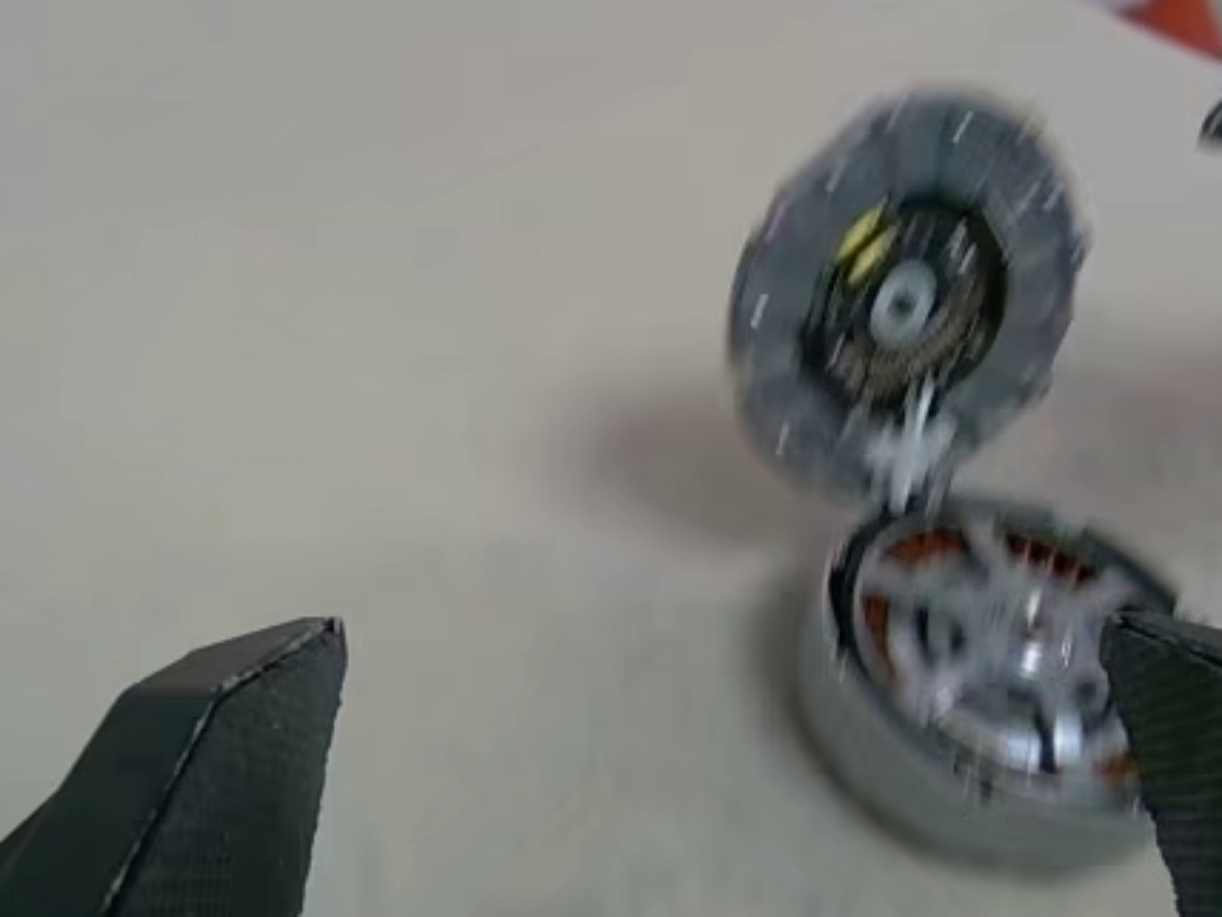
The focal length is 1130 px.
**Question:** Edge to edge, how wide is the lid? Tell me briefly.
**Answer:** About 3.6 inches.

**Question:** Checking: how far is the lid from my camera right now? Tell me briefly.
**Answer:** 9.8 inches from the camera.

